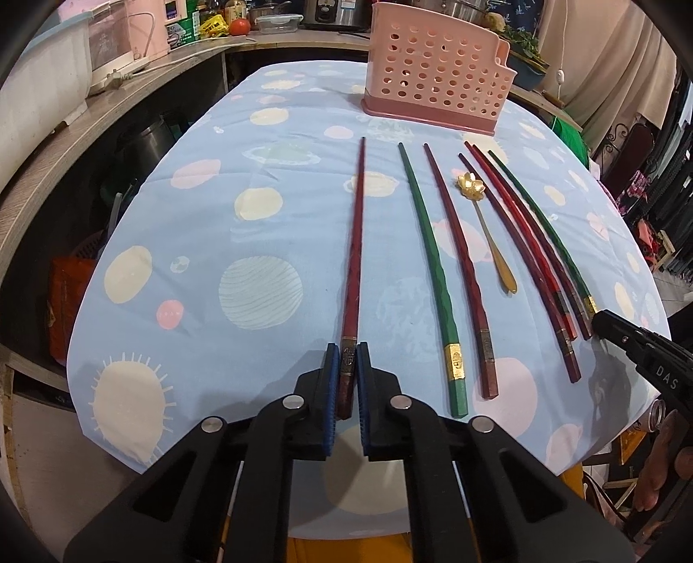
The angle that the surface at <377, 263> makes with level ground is 0 degrees.
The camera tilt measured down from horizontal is 59 degrees.
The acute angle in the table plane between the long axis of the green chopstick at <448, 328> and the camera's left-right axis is 85 degrees.
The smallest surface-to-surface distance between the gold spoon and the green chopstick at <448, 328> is 0.04 m.
